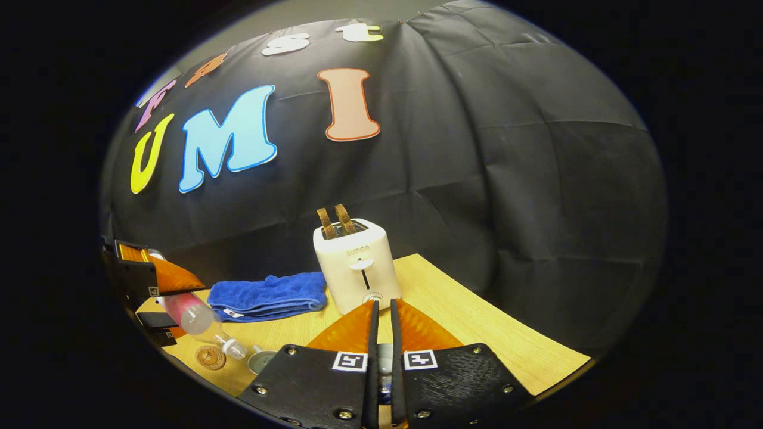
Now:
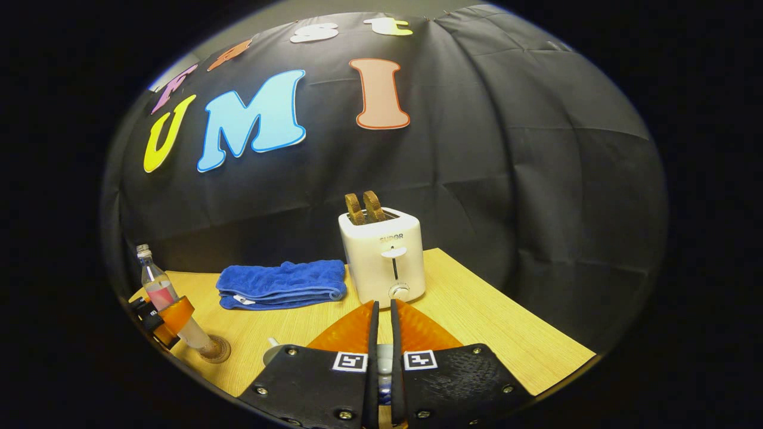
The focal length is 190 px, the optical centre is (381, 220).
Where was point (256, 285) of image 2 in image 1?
[243, 299]
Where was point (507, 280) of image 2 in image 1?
[489, 281]
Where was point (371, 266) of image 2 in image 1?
[343, 277]
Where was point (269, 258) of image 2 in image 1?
[254, 272]
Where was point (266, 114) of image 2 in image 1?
[239, 132]
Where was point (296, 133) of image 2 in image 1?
[268, 150]
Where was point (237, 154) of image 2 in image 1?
[214, 174]
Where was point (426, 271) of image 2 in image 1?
[401, 278]
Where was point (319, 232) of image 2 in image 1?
[298, 246]
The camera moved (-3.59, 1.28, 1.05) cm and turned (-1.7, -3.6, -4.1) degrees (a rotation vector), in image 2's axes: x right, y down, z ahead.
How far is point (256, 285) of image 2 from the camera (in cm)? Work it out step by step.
Same point in image 1: (243, 299)
Lens distortion: too large to triangulate
Depth ≈ 35.0 cm
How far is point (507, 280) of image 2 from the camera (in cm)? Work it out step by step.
Same point in image 1: (489, 281)
Lens distortion: too large to triangulate
Depth ≈ 46.2 cm
